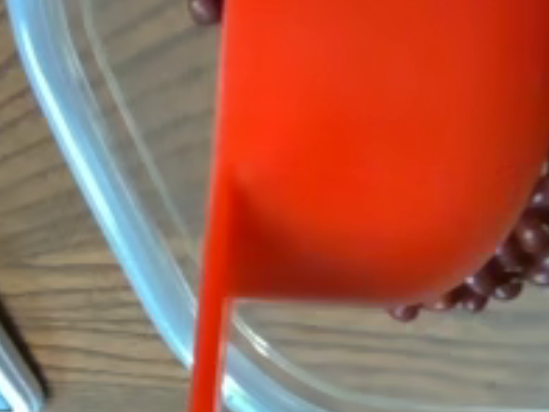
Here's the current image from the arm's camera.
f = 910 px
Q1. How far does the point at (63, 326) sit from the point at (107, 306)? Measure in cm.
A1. 3.1 centimeters

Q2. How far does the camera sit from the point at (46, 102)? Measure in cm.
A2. 15.0 centimeters

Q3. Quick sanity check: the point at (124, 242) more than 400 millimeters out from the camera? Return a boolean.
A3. false

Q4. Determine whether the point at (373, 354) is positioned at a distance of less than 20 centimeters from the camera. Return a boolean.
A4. false

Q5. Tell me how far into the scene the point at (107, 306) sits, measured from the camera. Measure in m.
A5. 0.304 meters

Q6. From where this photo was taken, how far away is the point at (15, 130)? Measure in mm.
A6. 288 millimeters

